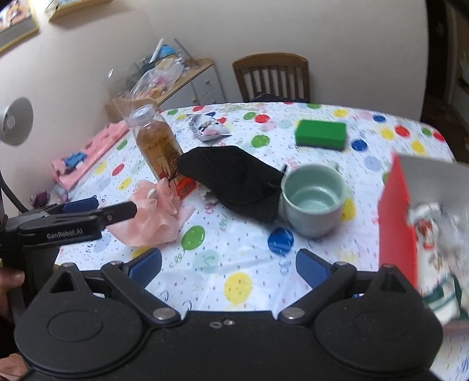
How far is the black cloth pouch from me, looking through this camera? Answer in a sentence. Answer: Along the camera's viewing axis, the black cloth pouch is 34.4cm out.
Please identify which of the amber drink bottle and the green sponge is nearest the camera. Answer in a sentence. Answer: Out of the amber drink bottle and the green sponge, closest to the camera is the amber drink bottle.
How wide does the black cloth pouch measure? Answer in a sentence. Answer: The width across the black cloth pouch works out to 9.0cm.
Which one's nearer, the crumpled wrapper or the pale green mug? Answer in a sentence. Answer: For the crumpled wrapper versus the pale green mug, closer to the camera is the pale green mug.
